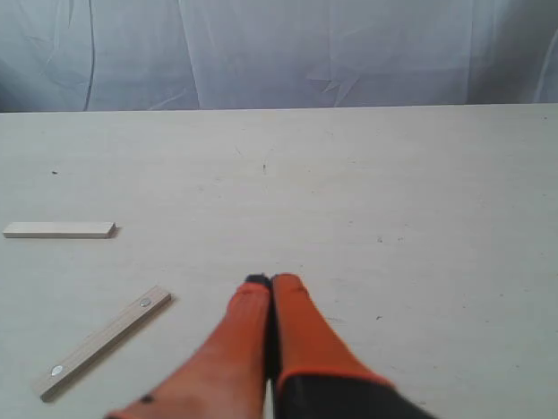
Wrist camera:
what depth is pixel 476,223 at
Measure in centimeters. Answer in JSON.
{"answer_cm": 42.1}
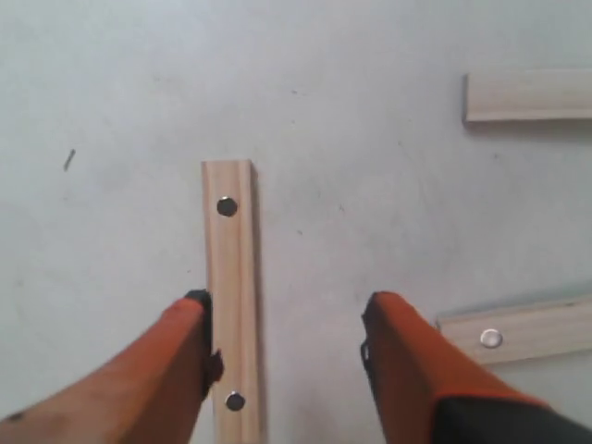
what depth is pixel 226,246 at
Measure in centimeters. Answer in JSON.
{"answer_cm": 17.0}
